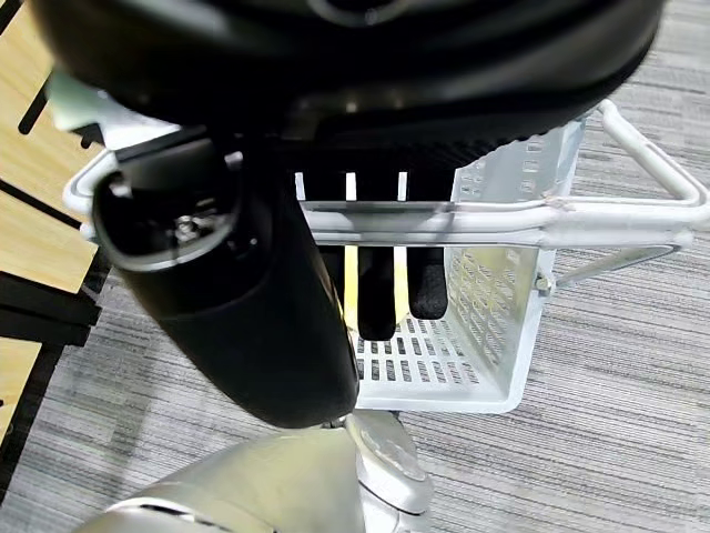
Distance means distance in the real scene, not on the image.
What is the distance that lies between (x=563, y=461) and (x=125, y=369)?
0.812m

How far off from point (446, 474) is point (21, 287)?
29.71 inches

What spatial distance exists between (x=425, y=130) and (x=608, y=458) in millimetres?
700

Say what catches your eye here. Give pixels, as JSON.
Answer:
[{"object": "white handle", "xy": [499, 212]}]

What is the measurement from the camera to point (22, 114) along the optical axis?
1.590ft

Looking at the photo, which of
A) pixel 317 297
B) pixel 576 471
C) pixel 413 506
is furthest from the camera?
pixel 576 471

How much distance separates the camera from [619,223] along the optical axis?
0.105 metres

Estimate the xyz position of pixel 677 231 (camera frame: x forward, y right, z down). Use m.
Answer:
(0.106, 0.103, -0.014)

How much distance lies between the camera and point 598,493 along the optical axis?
1.718 ft

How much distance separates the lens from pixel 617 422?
551 mm

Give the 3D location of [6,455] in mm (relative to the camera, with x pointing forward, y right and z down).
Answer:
(629, -675, 349)

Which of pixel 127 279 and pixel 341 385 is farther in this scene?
pixel 341 385

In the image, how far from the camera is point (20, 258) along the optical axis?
52.1cm

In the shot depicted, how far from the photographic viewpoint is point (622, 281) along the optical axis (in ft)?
2.034

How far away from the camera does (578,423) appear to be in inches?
21.92

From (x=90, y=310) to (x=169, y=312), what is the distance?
774 millimetres

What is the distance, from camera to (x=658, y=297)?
0.605m

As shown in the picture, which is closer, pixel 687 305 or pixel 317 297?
pixel 317 297
